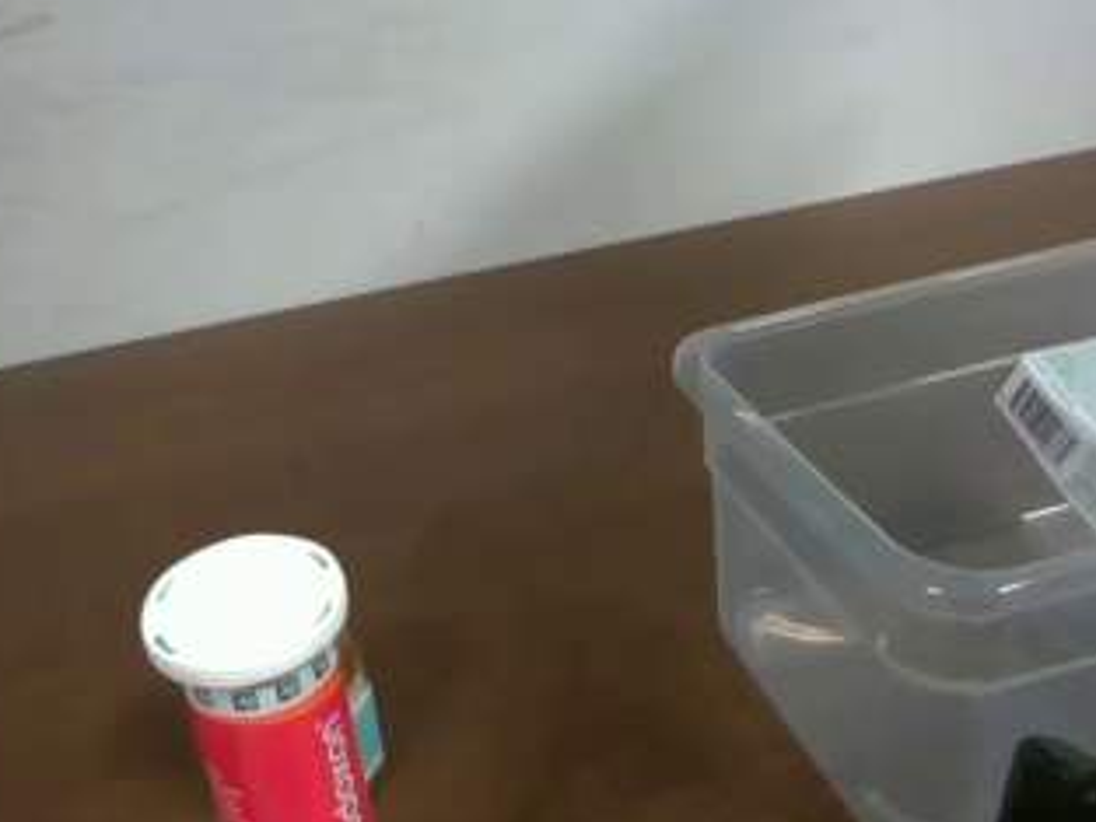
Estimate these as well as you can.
Input: Could you tell me whether the white cap at pixel <246, 610> would fit into a gap 2.3 centimeters wide? Return JSON.
Output: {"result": false}
Input: How far into the scene is the white cap at pixel <246, 610>, counting from the camera (cm)? Return JSON.
Output: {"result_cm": 18.2}
